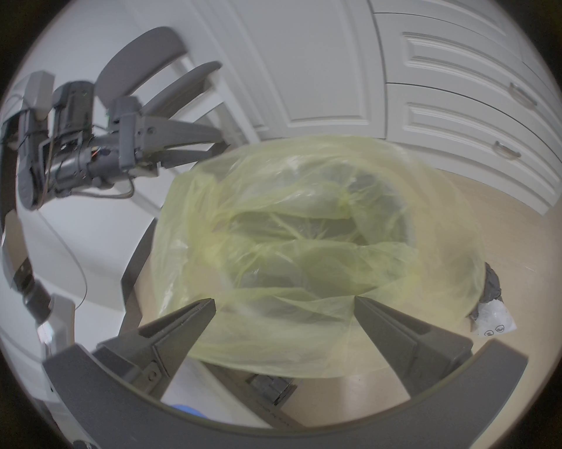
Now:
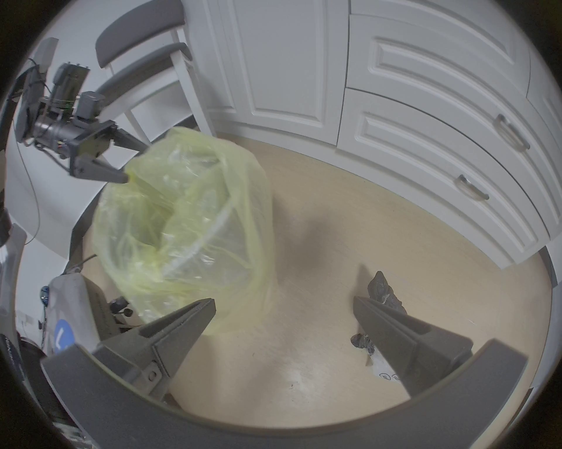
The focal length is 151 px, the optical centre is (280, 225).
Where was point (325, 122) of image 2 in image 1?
[371, 118]
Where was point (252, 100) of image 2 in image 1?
[286, 113]
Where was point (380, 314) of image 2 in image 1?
on the gripper
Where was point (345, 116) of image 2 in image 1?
[390, 109]
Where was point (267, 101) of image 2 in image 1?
[304, 110]
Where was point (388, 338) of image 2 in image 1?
on the gripper
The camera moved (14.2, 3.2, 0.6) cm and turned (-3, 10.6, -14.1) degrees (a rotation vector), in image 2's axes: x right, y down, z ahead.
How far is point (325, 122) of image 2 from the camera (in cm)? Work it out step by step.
Match in image 1: (371, 118)
Lens distortion: too large to triangulate
Estimated depth ~ 38.1 cm
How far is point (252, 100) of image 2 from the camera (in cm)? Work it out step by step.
Match in image 1: (286, 113)
Lens distortion: too large to triangulate
Estimated depth ~ 45.7 cm
